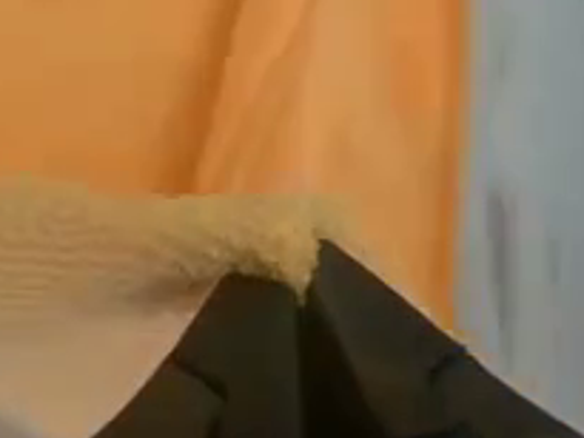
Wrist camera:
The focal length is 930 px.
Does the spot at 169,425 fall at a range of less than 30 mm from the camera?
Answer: nope
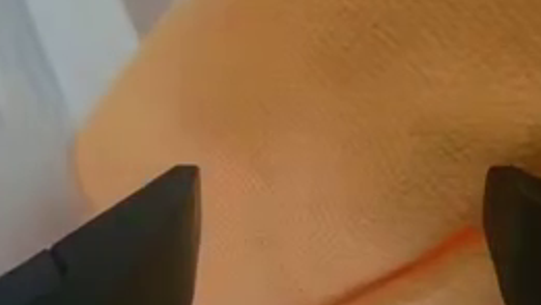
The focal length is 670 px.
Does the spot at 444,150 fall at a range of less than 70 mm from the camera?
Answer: nope
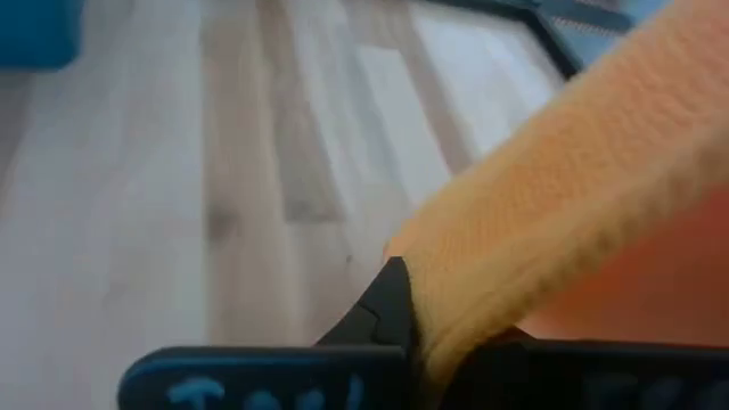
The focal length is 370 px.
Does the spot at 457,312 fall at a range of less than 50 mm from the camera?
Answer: nope
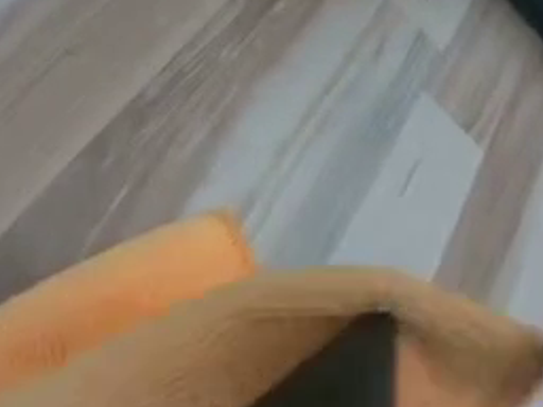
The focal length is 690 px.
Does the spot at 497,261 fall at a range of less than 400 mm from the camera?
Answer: yep
